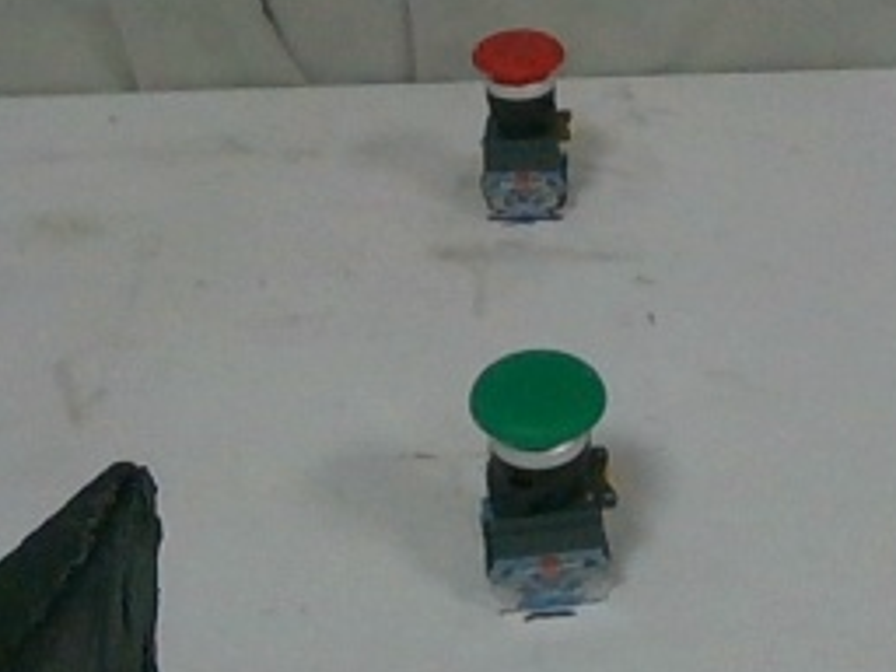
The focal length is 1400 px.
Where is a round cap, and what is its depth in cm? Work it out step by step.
Location: (523, 54)
Edge pixels: (474, 57), (561, 57)
Apparent size = 561 - 474 = 87 px
Physical size ~ 3.6 cm
Depth = focal length * physical size / apparent size = 1400 * 3.6 / 87 = 57.9 cm
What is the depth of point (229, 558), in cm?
44.5
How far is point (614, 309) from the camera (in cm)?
54.8
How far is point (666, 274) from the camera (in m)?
0.565
